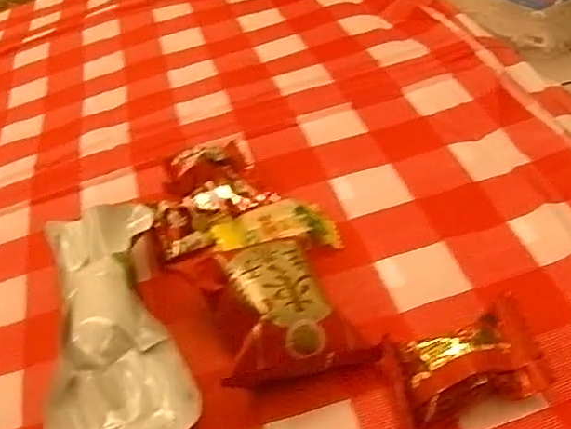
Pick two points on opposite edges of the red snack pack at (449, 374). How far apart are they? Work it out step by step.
Physical size ~ 4.6 cm
Edges: (396, 397), (532, 339)
Size in the image = sqrt((532 - 396)**2 + (397 - 339)**2) = 148 px
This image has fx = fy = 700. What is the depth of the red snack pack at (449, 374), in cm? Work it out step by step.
Distance from the camera = focal length * physical size / size in the image = 700 * 4.6 / 148 = 21.8 cm
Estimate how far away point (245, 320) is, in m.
0.217
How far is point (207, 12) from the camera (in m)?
0.472
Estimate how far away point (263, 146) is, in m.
0.325
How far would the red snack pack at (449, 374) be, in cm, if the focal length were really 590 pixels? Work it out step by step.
Distance from the camera = focal length * physical size / size in the image = 590 * 4.6 / 148 = 18.3 cm
